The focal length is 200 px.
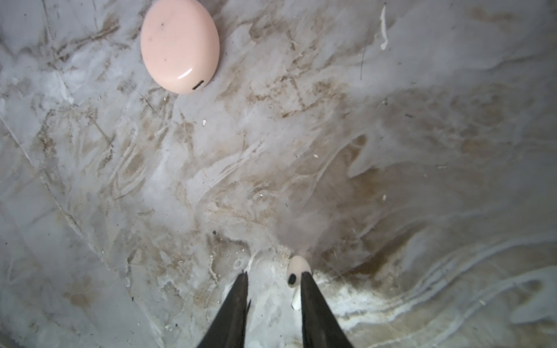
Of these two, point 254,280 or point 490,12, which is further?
point 254,280

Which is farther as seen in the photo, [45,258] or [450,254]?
[45,258]

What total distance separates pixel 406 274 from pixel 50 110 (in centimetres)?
30.5

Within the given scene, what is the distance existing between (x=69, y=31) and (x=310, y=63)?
0.21 metres

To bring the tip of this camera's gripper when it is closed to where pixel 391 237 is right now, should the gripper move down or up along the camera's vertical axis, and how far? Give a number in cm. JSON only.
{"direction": "up", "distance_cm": 1.8}

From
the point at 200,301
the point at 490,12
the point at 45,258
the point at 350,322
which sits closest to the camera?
the point at 490,12

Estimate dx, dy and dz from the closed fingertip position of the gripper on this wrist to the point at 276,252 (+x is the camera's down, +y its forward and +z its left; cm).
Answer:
(-0.3, 2.9, -0.2)

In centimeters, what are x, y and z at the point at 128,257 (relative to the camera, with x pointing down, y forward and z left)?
(6.8, 16.7, 12.5)

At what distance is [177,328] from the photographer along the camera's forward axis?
15.7cm

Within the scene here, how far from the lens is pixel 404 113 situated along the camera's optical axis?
94mm

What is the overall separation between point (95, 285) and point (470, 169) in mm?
296

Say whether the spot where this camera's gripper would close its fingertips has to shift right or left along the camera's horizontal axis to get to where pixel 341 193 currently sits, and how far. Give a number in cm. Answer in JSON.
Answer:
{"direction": "right", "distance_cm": 3.8}

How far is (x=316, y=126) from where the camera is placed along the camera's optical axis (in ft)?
0.35

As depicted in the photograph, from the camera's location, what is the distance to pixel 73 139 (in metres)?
0.17

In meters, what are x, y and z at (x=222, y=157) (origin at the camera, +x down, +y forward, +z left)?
(-0.009, 0.128, 0.034)

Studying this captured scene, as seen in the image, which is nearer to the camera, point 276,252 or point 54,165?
point 276,252

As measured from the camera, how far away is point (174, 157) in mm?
141

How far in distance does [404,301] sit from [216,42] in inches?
6.59

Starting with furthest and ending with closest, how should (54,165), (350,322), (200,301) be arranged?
1. (54,165)
2. (200,301)
3. (350,322)

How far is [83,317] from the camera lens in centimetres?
19.8

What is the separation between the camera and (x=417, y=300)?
10.1cm

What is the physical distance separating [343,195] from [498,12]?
0.10 m

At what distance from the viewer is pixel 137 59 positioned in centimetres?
14.3

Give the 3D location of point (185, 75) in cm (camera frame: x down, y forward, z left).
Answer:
(-5.2, 11.2, 5.1)

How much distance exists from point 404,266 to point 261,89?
0.392 ft

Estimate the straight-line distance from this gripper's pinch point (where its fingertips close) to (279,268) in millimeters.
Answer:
31

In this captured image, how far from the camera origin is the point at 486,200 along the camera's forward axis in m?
0.09
